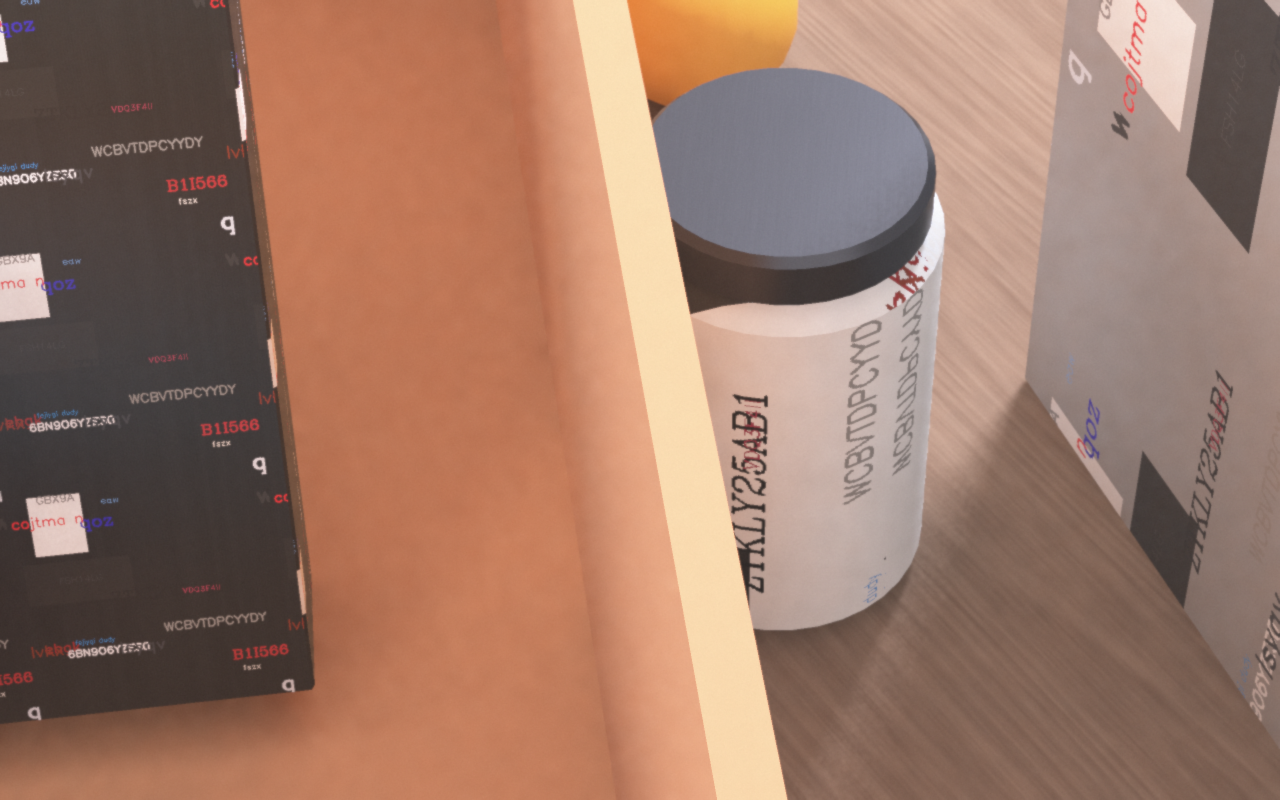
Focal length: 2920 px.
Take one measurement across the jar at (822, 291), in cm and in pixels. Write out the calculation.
Actual span ≈ 13.8 cm
Endpoints: (778, 68), (884, 594)
Apparent span = √((884 - 778)² + (594 - 68)²) = 537 px
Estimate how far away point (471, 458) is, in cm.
77.5
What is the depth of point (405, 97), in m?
0.878
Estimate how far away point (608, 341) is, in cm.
56.1
